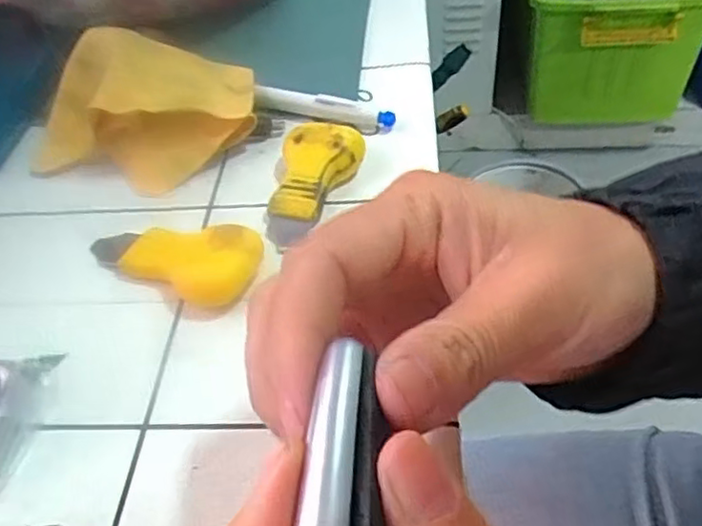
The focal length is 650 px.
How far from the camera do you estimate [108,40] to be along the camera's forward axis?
313 millimetres

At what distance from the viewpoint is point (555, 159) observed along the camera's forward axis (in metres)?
1.48

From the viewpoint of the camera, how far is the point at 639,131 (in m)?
1.43

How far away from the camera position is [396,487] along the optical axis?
109mm

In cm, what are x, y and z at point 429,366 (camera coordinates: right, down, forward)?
(1.6, 2.1, 13.4)

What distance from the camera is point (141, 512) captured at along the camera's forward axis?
0.662ft

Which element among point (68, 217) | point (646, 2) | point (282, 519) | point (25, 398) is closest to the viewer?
point (282, 519)

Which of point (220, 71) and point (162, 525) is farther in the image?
point (220, 71)

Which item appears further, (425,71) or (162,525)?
(425,71)

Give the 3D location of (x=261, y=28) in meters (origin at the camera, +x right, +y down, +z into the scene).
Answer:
(-0.062, -0.164, 0.453)

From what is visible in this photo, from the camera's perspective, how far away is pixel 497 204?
0.537 feet

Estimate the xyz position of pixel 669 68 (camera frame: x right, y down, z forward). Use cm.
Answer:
(64.3, -39.4, 131.6)

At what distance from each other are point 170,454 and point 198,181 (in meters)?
0.14

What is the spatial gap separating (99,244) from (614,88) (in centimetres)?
128.9

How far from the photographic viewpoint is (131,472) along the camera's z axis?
0.695ft

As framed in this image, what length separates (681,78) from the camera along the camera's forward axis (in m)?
1.35

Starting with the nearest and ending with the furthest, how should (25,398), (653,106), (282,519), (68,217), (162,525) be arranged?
(282,519) < (162,525) < (25,398) < (68,217) < (653,106)

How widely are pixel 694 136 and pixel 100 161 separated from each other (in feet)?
4.71

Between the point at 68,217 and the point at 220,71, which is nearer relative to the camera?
the point at 68,217

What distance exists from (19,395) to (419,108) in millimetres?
241

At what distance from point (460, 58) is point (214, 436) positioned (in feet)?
3.58

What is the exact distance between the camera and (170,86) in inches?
12.54

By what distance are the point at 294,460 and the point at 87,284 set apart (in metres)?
0.19
